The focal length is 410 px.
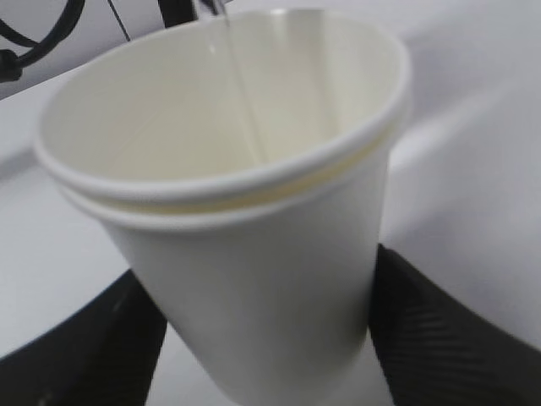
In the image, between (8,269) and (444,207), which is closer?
(444,207)

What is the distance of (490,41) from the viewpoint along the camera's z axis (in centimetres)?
32.7

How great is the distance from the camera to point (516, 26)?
33.3cm

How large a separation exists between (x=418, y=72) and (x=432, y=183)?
13.6 cm

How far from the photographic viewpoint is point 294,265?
0.267 ft

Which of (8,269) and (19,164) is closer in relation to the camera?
(8,269)

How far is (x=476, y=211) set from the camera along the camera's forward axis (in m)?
0.199

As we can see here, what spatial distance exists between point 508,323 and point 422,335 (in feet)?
0.297

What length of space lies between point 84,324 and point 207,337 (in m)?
0.029

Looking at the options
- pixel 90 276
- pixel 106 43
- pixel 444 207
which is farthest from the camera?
pixel 106 43

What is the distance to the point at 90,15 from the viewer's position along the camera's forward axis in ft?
2.348

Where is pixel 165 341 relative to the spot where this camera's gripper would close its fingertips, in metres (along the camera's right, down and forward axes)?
(-0.049, 0.046, 0.073)

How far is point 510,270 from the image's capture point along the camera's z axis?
16.9 cm

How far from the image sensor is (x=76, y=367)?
0.067m

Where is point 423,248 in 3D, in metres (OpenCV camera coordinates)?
(0.069, 0.028, 0.191)

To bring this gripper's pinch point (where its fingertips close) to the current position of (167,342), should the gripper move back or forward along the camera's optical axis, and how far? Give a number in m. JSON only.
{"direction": "forward", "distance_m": 0.071}

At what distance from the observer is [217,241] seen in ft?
0.235

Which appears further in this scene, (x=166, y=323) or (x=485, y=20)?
(x=485, y=20)

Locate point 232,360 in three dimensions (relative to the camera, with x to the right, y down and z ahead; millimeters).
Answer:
(-10, 44, 105)

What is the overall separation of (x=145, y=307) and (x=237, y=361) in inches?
1.07

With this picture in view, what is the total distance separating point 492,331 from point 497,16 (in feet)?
1.191

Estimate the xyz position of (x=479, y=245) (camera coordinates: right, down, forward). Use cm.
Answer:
(9.1, 2.5, 18.3)

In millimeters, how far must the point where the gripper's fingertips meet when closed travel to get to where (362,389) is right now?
65

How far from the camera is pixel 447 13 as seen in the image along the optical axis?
39.6 cm

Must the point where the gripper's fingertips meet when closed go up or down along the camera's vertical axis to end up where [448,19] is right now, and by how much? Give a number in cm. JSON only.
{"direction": "up", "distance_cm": 18.0}

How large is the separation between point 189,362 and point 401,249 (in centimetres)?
10.8

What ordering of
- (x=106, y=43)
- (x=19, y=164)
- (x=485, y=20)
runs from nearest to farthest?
(x=485, y=20) → (x=19, y=164) → (x=106, y=43)
